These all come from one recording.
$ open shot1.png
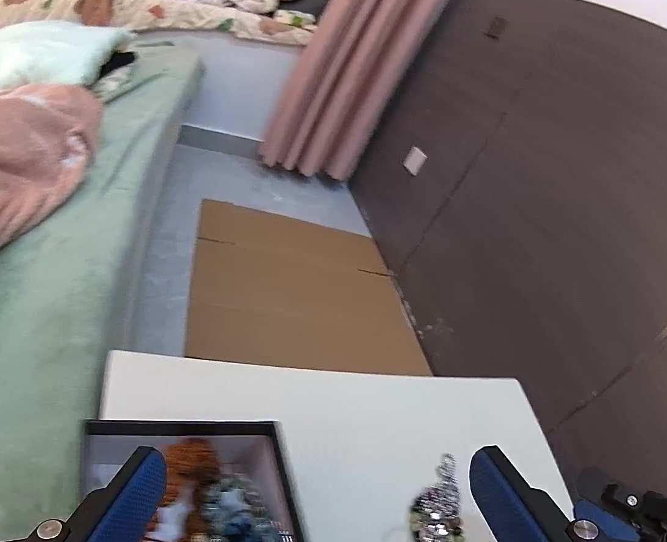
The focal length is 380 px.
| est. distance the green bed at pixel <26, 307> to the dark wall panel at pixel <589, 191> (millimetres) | 975 |
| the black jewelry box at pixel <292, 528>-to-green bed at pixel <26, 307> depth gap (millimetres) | 76 |
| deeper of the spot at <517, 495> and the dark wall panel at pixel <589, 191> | dark wall panel at pixel <589, 191> |
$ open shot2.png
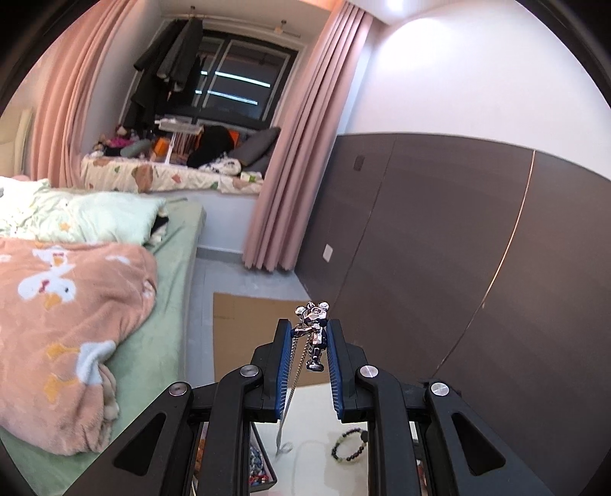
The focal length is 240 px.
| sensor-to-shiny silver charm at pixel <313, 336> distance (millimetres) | 124 |
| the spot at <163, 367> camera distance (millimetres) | 353 |
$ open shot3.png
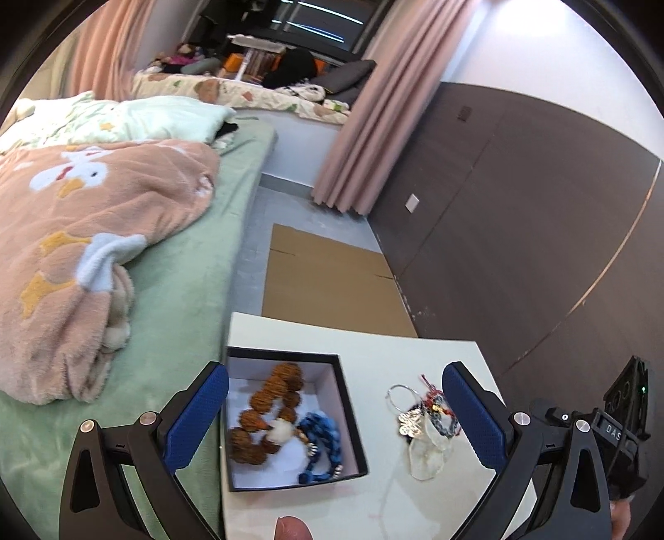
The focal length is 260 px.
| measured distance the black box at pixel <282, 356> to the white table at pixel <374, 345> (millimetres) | 167 |
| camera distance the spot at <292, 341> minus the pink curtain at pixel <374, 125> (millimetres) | -977 |
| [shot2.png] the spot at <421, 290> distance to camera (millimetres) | 847 |
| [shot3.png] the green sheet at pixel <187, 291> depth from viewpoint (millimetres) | 283 |
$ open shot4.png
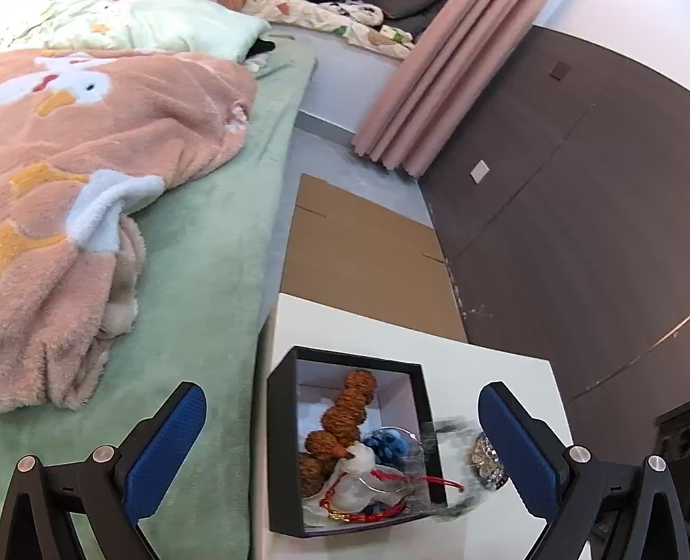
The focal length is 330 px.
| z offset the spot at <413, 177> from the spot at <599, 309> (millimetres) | 1152 |
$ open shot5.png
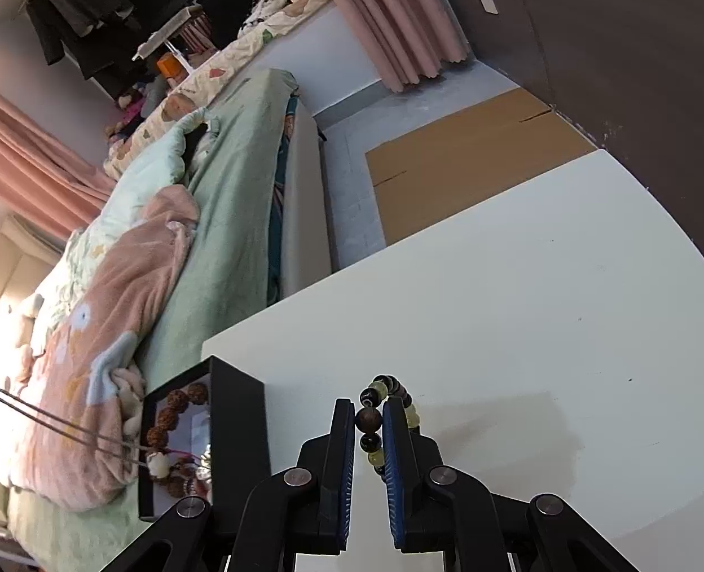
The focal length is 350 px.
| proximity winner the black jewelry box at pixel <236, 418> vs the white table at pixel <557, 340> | white table |
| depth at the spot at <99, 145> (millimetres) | 1634 |
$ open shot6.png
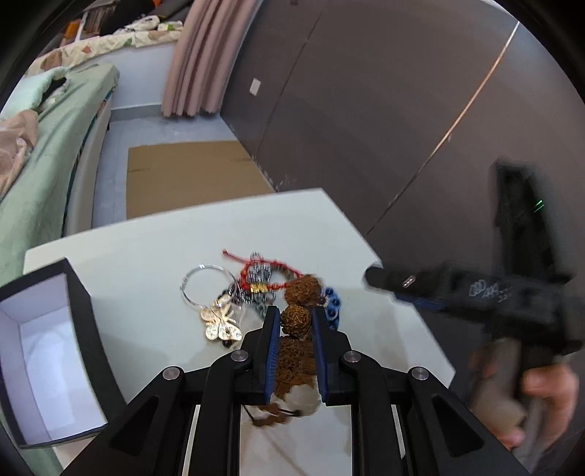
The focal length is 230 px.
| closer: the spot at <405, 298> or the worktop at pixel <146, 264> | spot at <405, 298> |
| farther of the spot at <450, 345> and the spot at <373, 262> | spot at <450, 345> |
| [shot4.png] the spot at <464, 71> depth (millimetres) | 1218 |
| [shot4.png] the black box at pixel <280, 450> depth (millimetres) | 167 |
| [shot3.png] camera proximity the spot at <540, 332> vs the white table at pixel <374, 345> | white table at pixel <374, 345> |
